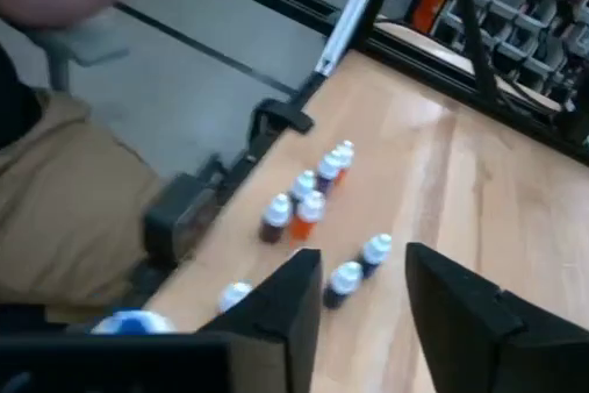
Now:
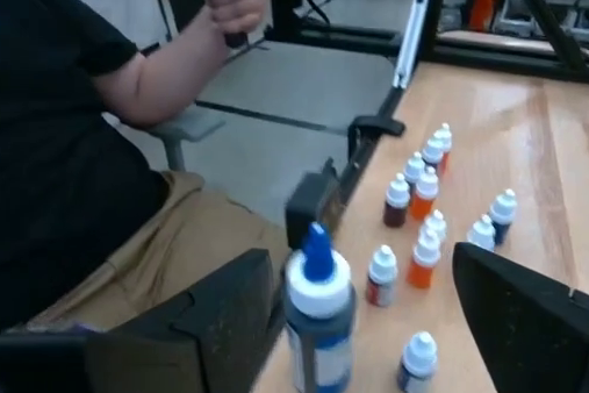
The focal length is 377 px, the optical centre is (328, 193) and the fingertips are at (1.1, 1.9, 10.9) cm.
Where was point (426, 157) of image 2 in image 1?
[321, 173]
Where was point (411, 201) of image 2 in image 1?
[291, 221]
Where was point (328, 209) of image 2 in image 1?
[196, 219]
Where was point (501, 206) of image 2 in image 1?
[374, 248]
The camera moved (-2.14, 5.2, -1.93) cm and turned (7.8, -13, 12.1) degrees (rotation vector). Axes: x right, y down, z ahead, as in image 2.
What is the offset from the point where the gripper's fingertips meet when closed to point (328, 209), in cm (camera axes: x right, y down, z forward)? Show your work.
Same point in image 1: (196, 219)
Lens distortion: small
Corrected for the turn = (196, 219) rotated by (-7.8, 13, -12.1) degrees = (297, 286)
Shift in y = 286 - 209 = 77 px
Pixels from centre = 286 - 193 = 93 px
Depth = (focal length * move down - pixels from centre * move ahead) / shift = (377 * 5.2 - 93 * (-1.93)) / 77 = (1960.4 - (-179.49)) / 77 = 2139.89 / 77 = 27.8 cm
Right of the camera = (x - centre x) * depth / focal length = (328 - 328) * 27.8 / 377 = 0.0 cm
Down from the camera = (y - centre y) * depth / focal length = (209 - 193) * 27.8 / 377 = 1.2 cm
Offset = (right, down, depth) - fingertips = (0.0, 1.2, 27.8) - (1.1, 1.9, 10.9) = (-1.1, -0.7, 16.9) cm
Between the fingers? no
